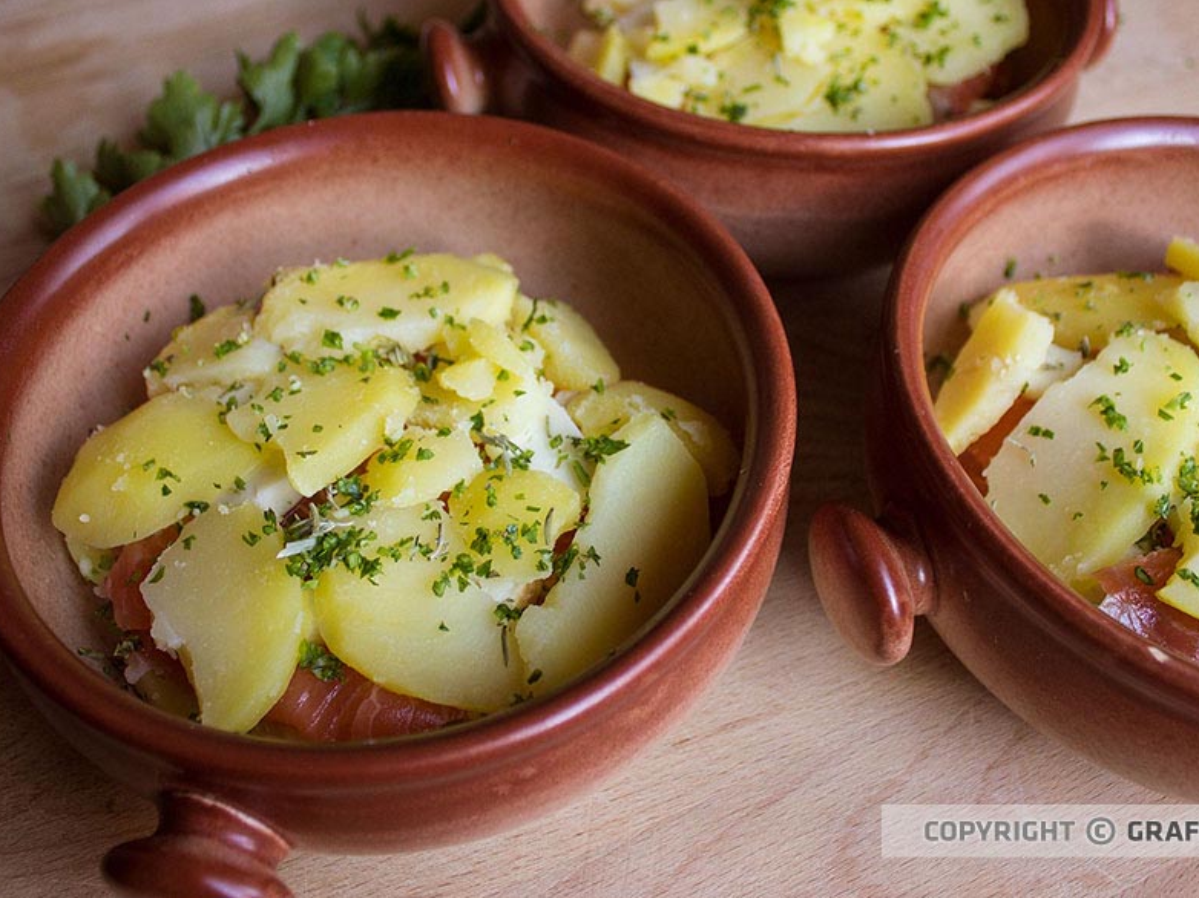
- measured depth of the dish handle at pixel 870,580 (cm): 31.9
- measured depth of the point at 397,503 (cm): 33.5
- measured depth of the food in dish at pixel 388,501 (cm): 33.5
- measured depth of the sliced potato at pixel 621,557 (cm): 33.3
- measured depth of the fresh parsley sprig (cm): 45.9
- measured depth of the point at 31,405 (cm): 34.9
- distance from the food in dish at pixel 388,501 to the fresh parsley sprig at pixel 253,108 (cm): 16.1
